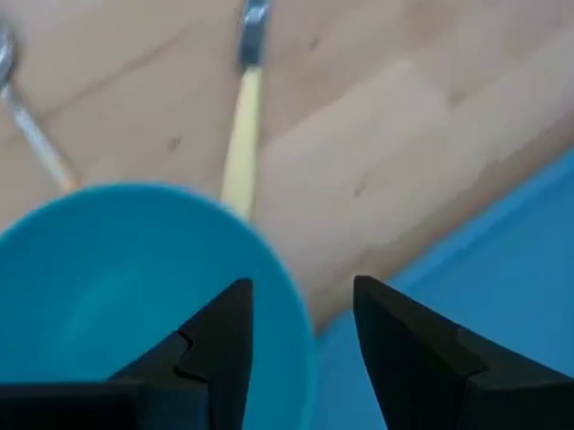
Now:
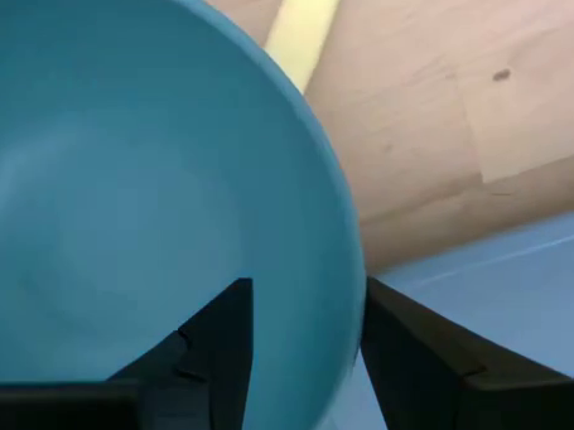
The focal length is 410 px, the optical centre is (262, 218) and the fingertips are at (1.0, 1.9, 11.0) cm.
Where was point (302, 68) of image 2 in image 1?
[245, 204]
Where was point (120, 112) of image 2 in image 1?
[132, 263]
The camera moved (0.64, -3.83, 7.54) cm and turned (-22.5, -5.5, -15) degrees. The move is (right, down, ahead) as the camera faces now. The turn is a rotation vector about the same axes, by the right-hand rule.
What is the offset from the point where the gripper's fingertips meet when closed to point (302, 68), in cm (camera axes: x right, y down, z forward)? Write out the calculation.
Match in image 1: (245, 204)
Lens distortion: too large to triangulate
Estimated depth ≈ 14.9 cm
Right of the camera = (x − centre x) × depth / focal length = (302 − 262) × 14.9 / 410 = 1.5 cm
Down from the camera = (y − centre y) × depth / focal length = (68 − 218) × 14.9 / 410 = -5.5 cm
From the fingertips = (right, down, depth) − fingertips = (1.5, -5.5, 14.9) − (1.0, 1.9, 11.0) = (0.5, -7.4, 3.9) cm
Would the fingertips close on that exact spot? no
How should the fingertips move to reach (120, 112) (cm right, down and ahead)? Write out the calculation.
Match in image 1: (132, 263)
Lens distortion: small
Without the rotation = (132, 263) rotated by (22.5, 5.5, 15) degrees = (183, 70)
Parallax in x = 183 − 120 = 63 px
Pixels from centre = 183 − 262 = -79 px
Depth = (focal length × move right − pixels from centre × move ahead) / parallax = (410 × 0.64 − (-79) × 7.54) / 63 = (262.4 − (-595.66)) / 63 = 858.06 / 63 = 13.6 cm
Right of the camera = (x − centre x) × depth / focal length = (120 − 262) × 13.6 / 410 = -4.7 cm
Down from the camera = (y − centre y) × depth / focal length = (112 − 218) × 13.6 / 410 = -3.5 cm
From the fingertips = (right, down, depth) − fingertips = (-4.7, -3.5, 13.6) − (1.0, 1.9, 11.0) = (-5.7, -5.4, 2.6) cm
Would the fingertips close on that exact spot? no
